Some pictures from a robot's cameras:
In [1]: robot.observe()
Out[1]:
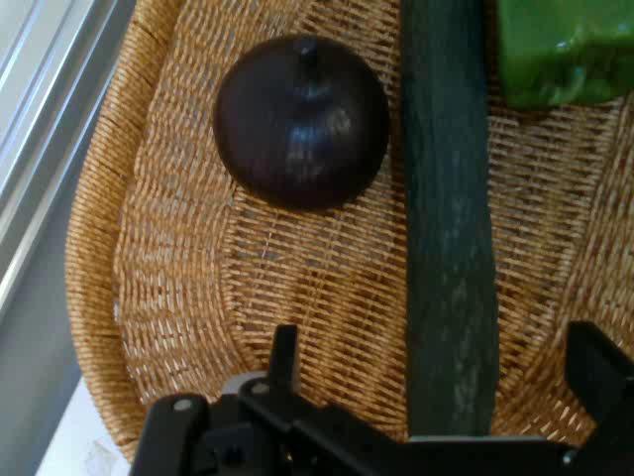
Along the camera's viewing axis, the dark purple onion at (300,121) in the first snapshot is 25 centimetres out.
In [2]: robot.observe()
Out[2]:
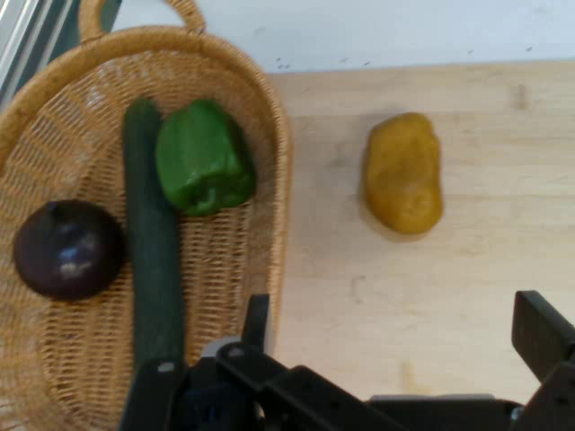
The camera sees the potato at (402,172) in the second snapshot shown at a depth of 39 centimetres.
